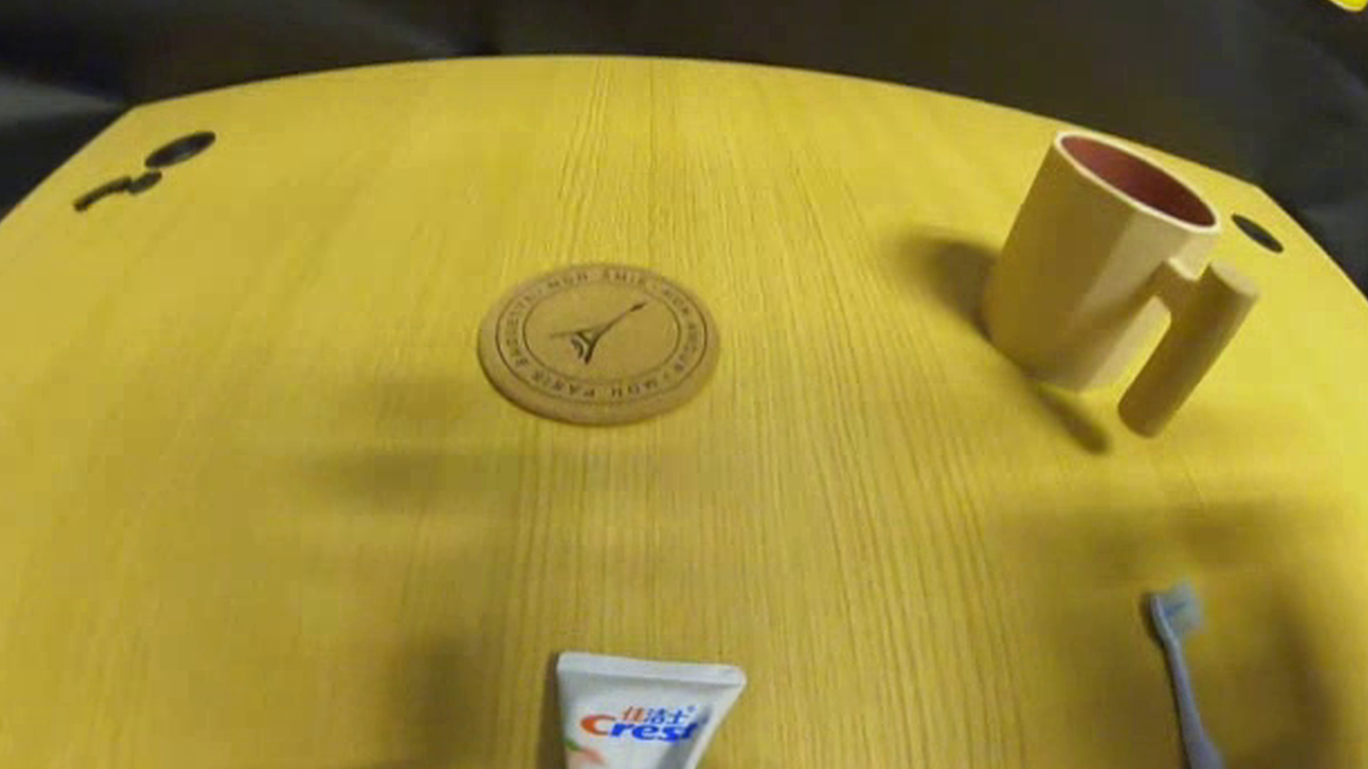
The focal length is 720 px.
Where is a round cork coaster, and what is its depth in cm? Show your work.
Position in the image: (597, 341)
Opposite edges: (478, 345), (714, 345)
Span in the image = 714 − 478 = 236 px
Actual span ≈ 9.0 cm
Depth = focal length × actual span ÷ span in the image = 720 × 9.0 ÷ 236 = 27.5 cm
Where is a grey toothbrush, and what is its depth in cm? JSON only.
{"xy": [1194, 738], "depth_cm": 16.4}
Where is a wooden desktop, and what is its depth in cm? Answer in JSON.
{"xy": [133, 563], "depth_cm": 19.4}
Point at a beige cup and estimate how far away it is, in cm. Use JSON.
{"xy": [1102, 261], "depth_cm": 20.9}
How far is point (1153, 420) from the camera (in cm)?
22.5
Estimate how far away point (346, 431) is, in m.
0.233
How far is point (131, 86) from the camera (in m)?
0.409
